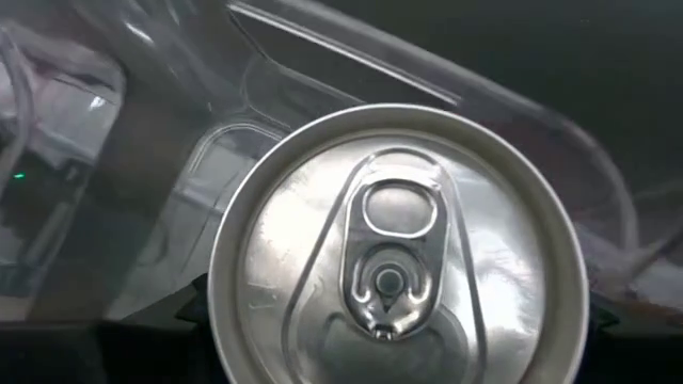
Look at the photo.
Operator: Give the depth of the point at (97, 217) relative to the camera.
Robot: Its depth is about 18.4 cm.
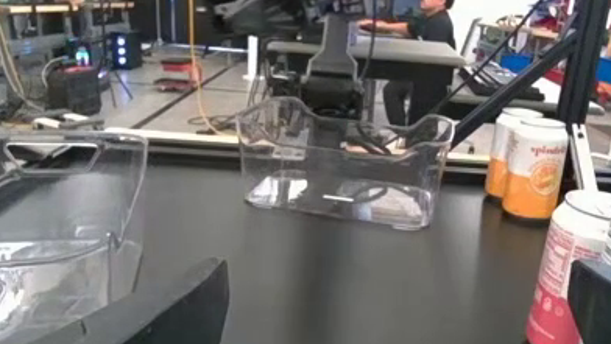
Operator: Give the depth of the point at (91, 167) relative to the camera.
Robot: Its depth is about 72.9 cm.
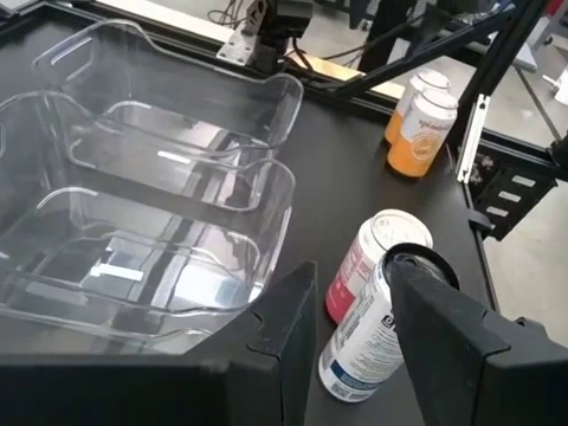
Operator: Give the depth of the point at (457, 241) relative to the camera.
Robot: Its depth is about 52.3 cm.
